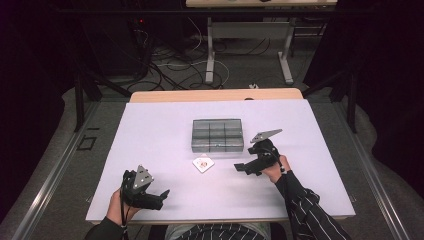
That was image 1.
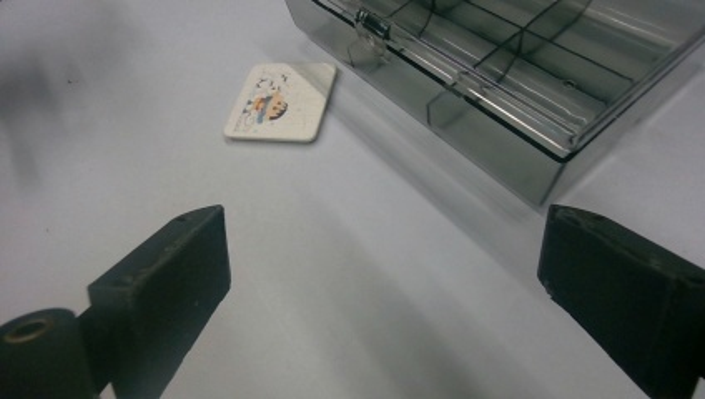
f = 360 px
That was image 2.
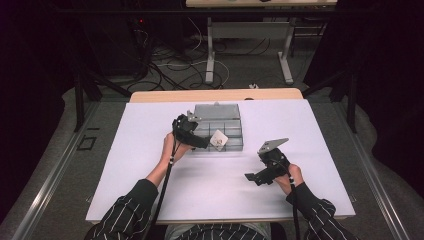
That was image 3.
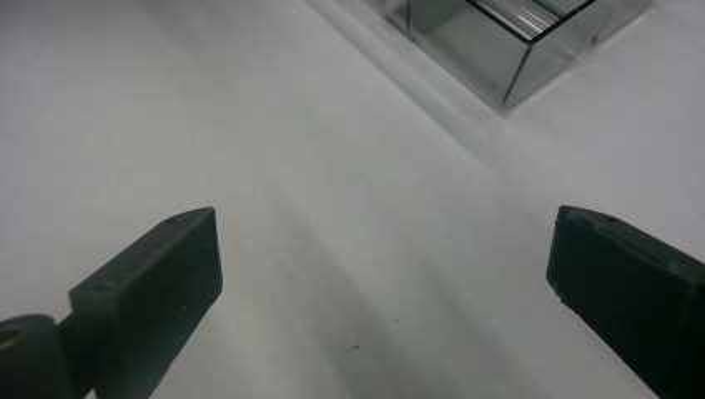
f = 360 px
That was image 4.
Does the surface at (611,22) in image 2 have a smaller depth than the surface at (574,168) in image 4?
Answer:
no
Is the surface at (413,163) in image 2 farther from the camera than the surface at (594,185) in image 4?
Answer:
yes
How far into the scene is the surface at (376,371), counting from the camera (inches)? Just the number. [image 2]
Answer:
5.4
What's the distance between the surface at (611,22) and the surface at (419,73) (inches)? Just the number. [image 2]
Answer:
4.9
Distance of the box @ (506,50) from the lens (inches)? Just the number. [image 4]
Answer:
5.3
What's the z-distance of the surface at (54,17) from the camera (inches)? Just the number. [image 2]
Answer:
13.0
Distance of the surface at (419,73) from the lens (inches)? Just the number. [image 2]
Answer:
5.8
